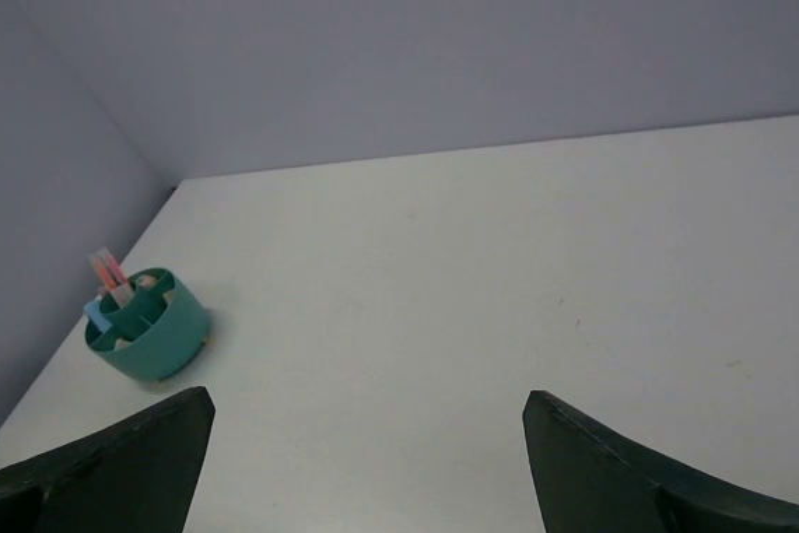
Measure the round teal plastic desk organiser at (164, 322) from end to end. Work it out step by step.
Real span ≈ 13.9 cm
Endpoints: (111, 364), (187, 288)
Span in the image = √((187 - 111)² + (364 - 288)²) = 107 px
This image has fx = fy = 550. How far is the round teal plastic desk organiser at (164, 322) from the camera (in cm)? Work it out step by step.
Depth = focal length · real span / span in the image = 550 · 13.9 / 107 = 71.4 cm
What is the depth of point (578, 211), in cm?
68.2
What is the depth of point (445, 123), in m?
0.83
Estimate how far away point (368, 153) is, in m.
0.93
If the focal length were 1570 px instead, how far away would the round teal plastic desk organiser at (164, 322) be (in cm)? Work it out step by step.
Depth = focal length · real span / span in the image = 1570 · 13.9 / 107 = 204.0 cm
